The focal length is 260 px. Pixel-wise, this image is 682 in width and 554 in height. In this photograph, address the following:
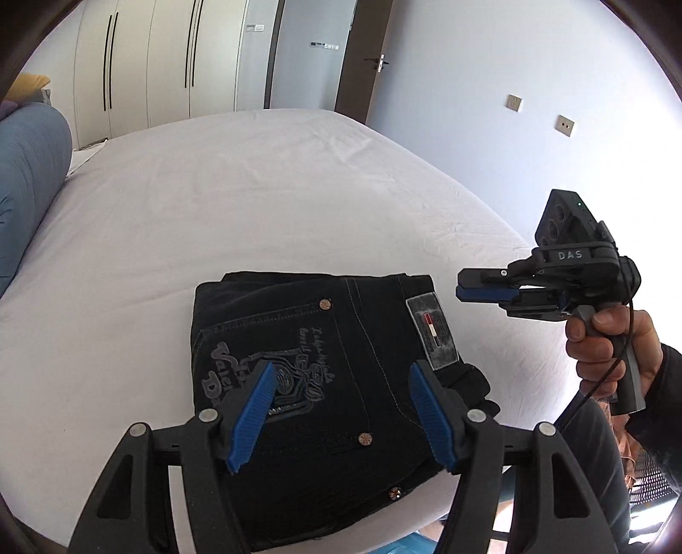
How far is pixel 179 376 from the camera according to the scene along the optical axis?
211 mm

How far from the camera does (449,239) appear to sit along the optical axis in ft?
1.415

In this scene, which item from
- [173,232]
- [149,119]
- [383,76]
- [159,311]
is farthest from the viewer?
[383,76]

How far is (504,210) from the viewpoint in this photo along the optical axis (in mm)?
1343

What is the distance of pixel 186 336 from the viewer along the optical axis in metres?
0.242

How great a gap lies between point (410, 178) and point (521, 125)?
1.171 m

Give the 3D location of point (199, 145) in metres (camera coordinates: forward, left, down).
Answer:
(0.607, 0.414, -0.433)

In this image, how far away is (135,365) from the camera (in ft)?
0.674

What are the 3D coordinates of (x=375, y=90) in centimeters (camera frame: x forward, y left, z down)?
(181.9, -32.2, -181.1)

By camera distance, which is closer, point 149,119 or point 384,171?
point 384,171

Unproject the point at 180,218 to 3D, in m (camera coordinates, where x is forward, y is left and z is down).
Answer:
(0.368, 0.267, -0.124)

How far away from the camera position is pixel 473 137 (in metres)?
1.314

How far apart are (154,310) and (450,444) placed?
31.5 cm

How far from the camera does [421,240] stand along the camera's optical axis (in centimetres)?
41.4

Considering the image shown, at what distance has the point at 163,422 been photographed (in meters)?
0.178

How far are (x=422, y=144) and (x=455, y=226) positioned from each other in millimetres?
1663

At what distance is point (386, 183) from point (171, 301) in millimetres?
486

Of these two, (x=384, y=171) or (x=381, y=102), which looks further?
(x=381, y=102)

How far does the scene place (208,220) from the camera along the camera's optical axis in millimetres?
373

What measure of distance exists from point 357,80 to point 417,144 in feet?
2.921

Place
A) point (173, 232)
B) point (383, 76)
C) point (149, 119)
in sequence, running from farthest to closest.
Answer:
point (383, 76) > point (149, 119) > point (173, 232)

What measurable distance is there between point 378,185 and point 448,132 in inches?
57.00

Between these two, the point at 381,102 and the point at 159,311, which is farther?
the point at 381,102
